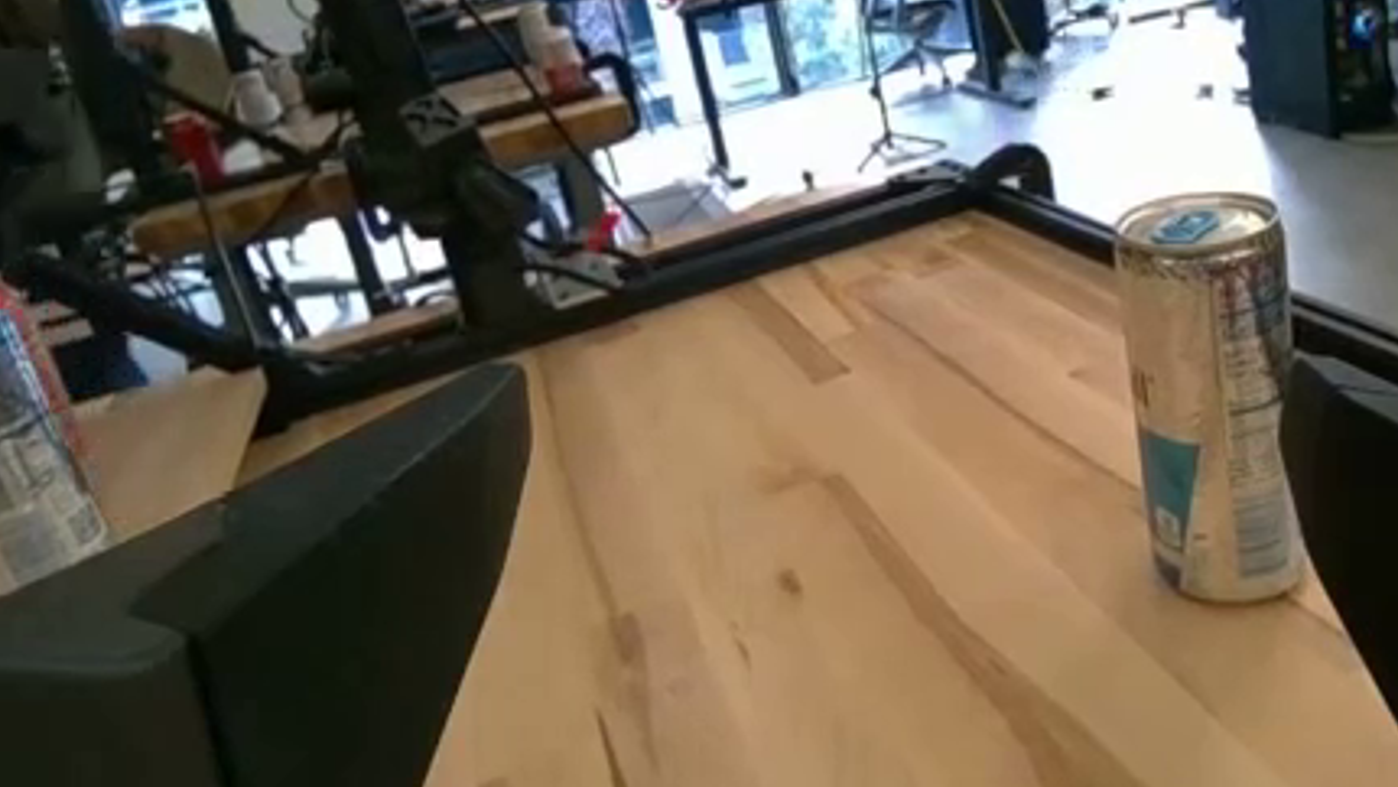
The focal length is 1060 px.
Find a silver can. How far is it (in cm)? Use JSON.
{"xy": [1201, 242], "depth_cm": 32.5}
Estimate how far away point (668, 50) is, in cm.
406.8
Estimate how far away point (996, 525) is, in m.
0.44
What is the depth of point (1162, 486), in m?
0.36
